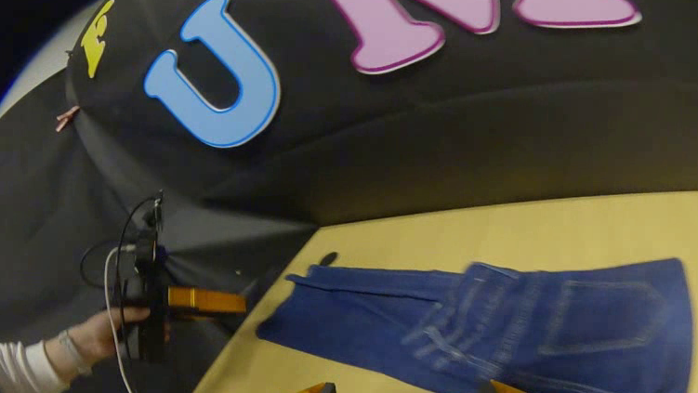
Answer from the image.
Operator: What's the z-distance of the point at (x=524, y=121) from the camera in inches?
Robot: About 13.0 inches.
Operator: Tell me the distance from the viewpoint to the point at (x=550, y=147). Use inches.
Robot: About 13.2 inches.
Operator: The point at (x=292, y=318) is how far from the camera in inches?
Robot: About 20.9 inches.
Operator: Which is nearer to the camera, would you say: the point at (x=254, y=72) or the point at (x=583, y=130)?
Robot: The point at (x=583, y=130).
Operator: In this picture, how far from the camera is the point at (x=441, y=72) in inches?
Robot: About 13.3 inches.
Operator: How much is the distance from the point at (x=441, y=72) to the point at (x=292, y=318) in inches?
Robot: About 21.2 inches.
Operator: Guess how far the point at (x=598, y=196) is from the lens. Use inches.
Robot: About 14.2 inches.
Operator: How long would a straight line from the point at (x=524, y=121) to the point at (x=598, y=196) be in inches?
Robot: About 8.0 inches.
